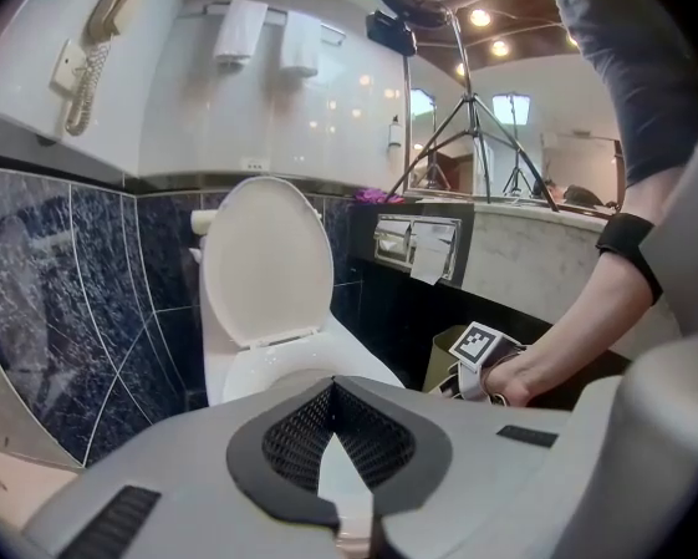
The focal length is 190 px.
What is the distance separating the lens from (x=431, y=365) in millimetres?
678

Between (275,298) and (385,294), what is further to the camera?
(385,294)

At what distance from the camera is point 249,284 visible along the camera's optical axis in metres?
0.440

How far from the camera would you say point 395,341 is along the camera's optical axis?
117.6 centimetres

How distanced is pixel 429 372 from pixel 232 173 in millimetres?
1039

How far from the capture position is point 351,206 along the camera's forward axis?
80.5 cm

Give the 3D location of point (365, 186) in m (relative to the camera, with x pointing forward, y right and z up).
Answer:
(0.828, 0.080, 0.433)

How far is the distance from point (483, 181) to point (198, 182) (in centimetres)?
126.9

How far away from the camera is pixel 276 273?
480 mm

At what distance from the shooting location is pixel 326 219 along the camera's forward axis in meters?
0.772

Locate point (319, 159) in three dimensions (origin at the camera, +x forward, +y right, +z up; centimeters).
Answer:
(67.5, -11.2, 47.9)

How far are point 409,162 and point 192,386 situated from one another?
157.0 cm

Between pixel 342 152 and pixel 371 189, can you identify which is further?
pixel 371 189

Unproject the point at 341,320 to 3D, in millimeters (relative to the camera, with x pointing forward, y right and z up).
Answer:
(973, -38, -216)

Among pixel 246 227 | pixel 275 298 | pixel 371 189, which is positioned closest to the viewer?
pixel 246 227

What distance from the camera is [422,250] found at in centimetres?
54.9

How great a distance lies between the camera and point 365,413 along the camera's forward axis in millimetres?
76

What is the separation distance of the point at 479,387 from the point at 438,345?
22.43 inches

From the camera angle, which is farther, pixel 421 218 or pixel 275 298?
pixel 421 218

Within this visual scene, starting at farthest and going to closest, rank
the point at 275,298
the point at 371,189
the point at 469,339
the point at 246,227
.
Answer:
the point at 371,189 > the point at 275,298 > the point at 246,227 > the point at 469,339

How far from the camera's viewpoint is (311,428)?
0.256ft

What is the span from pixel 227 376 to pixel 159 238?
50.9cm

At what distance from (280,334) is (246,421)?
1.501 feet
